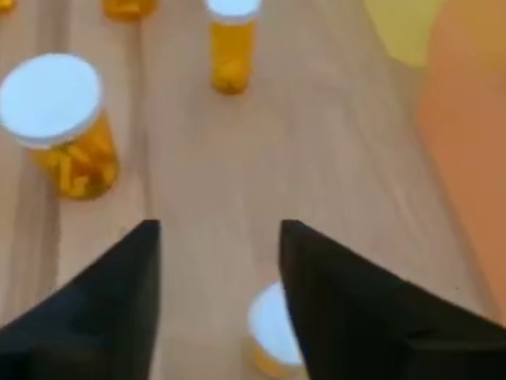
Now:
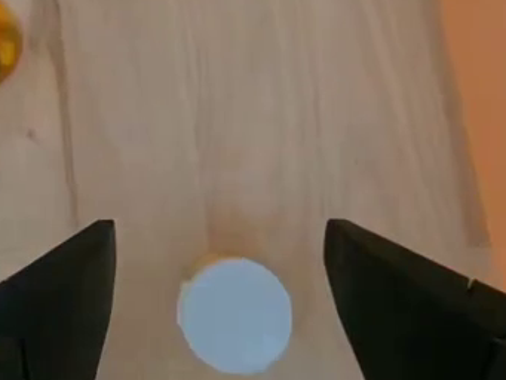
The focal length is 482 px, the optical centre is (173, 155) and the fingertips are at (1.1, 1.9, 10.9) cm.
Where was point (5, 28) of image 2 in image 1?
[110, 158]
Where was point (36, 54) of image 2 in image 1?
[129, 177]
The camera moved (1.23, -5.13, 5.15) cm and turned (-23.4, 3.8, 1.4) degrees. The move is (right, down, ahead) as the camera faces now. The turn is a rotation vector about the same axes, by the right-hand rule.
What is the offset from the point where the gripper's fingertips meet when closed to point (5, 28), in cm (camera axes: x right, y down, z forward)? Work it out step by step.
Same point in image 1: (110, 158)
Lens distortion: small
Corrected for the turn = (110, 158) rotated by (23.4, -3.8, -1.4) degrees = (67, -49)
Parallax in y = -49 - 28 = -77 px
Pixels from centre = -49 - 155 = -204 px
Depth = (focal length × move down - pixels from centre × move ahead) / parallax = (482 × (-5.13) - (-204) × 5.15) / (-77) = (-2472.66 - (-1050.6)) / (-77) = -1422.06 / (-77) = 18.5 cm
Right of the camera = (x - centre x) × depth / focal length = (5 - 173) × 18.5 / 482 = -6.4 cm
Down from the camera = (y - centre y) × depth / focal length = (28 - 155) × 18.5 / 482 = -4.9 cm
Offset = (right, down, depth) - fingertips = (-6.4, -4.9, 18.5) - (1.1, 1.9, 10.9) = (-7.5, -6.8, 7.6) cm
Between the fingers? no
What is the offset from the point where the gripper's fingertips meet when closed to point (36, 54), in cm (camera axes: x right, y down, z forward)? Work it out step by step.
Same point in image 1: (129, 177)
Lens distortion: small
Corrected for the turn = (129, 177) rotated by (23.4, -3.8, -1.4) degrees = (90, -27)
Parallax in y = -27 - 54 = -81 px
Pixels from centre = -27 - 155 = -182 px
Depth = (focal length × move down - pixels from centre × move ahead) / parallax = (482 × (-5.13) - (-182) × 5.15) / (-81) = (-2472.66 - (-937.3)) / (-81) = -1535.36 / (-81) = 19.0 cm
Right of the camera = (x - centre x) × depth / focal length = (36 - 173) × 19.0 / 482 = -5.4 cm
Down from the camera = (y - centre y) × depth / focal length = (54 - 155) × 19.0 / 482 = -4.0 cm
Offset = (right, down, depth) - fingertips = (-5.4, -4.0, 19.0) - (1.1, 1.9, 10.9) = (-6.5, -5.9, 8.1) cm
Between the fingers? no
